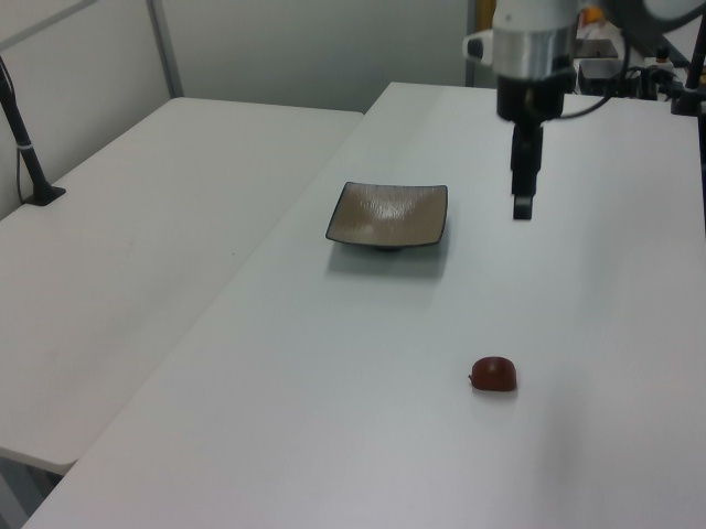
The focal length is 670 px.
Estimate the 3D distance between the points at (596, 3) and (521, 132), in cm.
15.1
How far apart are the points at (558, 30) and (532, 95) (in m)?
0.07
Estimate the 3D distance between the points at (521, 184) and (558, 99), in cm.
10.1
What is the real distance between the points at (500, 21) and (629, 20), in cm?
13.7
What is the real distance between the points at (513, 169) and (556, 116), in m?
0.08
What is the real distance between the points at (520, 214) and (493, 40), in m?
0.20
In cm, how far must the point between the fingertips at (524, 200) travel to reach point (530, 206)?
5.3
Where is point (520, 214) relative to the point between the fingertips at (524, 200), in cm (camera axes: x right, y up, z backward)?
-1.8, -2.2, 5.0
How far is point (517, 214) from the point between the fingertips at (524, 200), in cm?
5.8
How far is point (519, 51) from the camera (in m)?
0.71
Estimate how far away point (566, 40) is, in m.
0.70
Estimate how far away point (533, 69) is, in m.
0.71
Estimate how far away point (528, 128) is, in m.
0.76
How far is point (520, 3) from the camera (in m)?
0.68
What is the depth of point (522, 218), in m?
0.81
